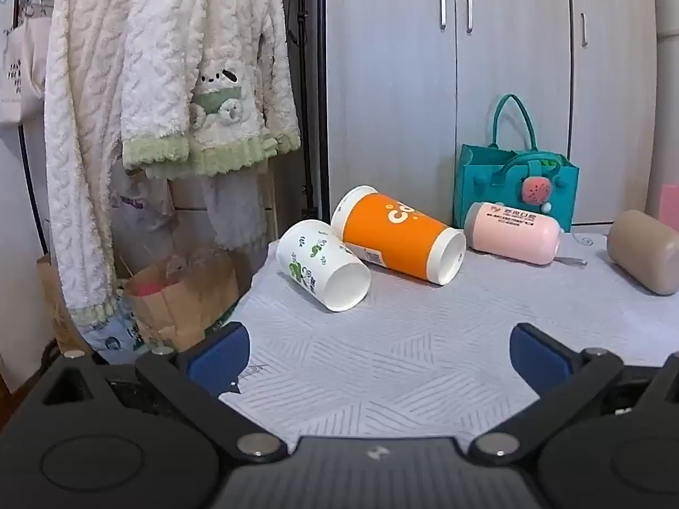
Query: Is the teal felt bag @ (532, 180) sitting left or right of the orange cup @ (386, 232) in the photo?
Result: right
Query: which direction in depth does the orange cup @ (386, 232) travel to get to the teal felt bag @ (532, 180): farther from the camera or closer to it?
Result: farther
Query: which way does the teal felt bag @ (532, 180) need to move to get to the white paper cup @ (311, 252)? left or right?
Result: left
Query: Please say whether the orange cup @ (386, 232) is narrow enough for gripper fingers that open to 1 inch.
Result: No.
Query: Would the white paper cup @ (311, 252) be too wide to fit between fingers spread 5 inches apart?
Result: No.
